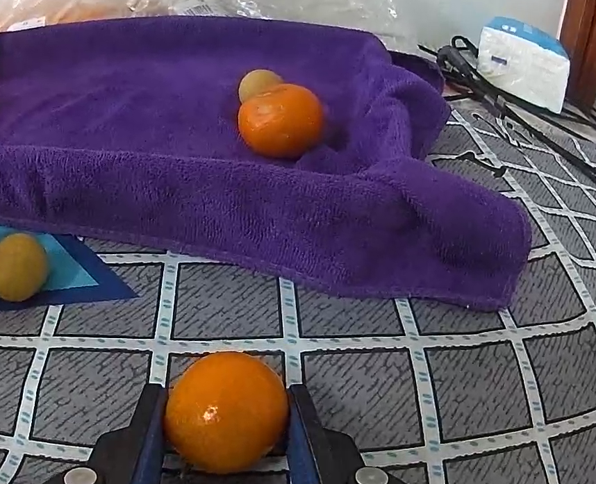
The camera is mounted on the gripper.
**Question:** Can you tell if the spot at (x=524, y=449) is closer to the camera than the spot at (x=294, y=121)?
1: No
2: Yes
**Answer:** 2

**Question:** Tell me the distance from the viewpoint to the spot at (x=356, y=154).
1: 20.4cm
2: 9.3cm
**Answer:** 1

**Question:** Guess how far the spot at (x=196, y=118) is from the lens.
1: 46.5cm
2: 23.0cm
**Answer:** 2

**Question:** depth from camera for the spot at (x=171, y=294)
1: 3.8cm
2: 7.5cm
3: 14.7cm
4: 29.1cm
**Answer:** 3

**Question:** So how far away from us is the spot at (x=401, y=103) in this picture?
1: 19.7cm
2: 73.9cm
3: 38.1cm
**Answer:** 1

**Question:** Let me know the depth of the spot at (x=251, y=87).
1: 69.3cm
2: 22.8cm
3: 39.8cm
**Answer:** 2

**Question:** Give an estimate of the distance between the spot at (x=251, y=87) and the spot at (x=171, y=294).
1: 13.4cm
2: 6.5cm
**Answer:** 1

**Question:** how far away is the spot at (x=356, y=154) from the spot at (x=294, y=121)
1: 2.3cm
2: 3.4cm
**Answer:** 2

